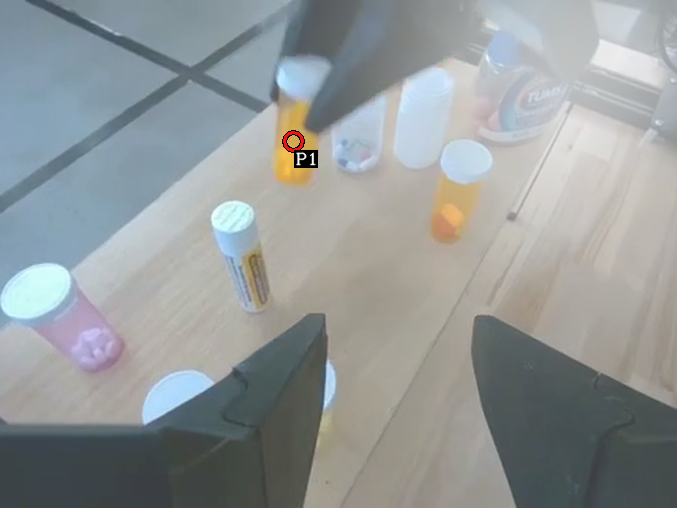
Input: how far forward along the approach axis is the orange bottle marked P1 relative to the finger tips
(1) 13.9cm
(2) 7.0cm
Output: (1) 13.9cm
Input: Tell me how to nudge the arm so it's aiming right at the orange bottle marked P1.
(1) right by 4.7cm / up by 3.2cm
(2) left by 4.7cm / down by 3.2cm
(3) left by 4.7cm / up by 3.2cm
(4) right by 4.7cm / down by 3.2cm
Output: (3) left by 4.7cm / up by 3.2cm
